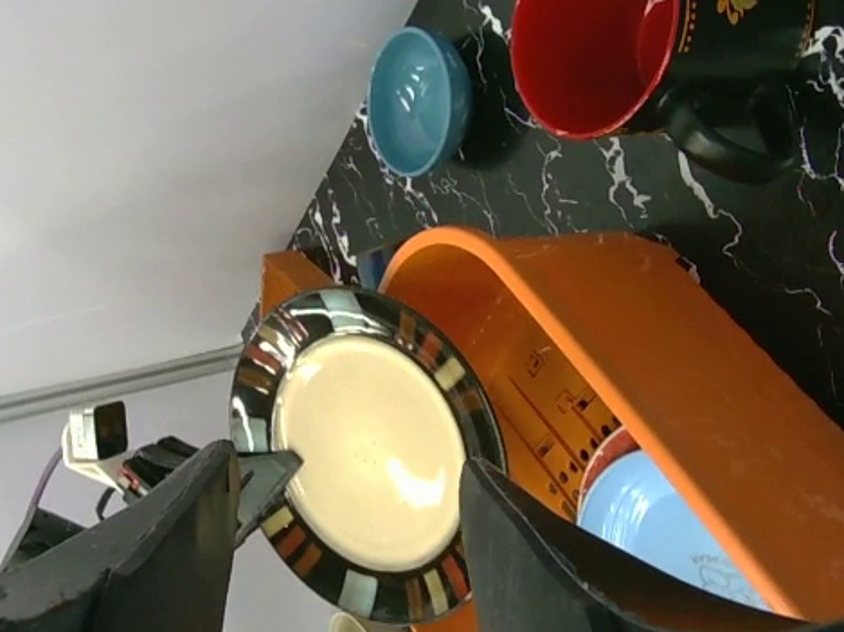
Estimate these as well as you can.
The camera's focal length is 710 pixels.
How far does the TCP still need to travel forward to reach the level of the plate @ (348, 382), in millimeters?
Around 215 mm forward.
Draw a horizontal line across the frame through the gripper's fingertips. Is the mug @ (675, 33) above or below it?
In the frame, the mug @ (675, 33) is above the gripper's fingertips.
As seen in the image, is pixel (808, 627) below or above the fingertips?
Pixel (808, 627) appears below the fingertips in the image.
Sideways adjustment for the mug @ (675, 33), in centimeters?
Something like 14.6 cm to the right.
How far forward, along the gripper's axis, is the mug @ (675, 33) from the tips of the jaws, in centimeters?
The mug @ (675, 33): 23.0 cm.
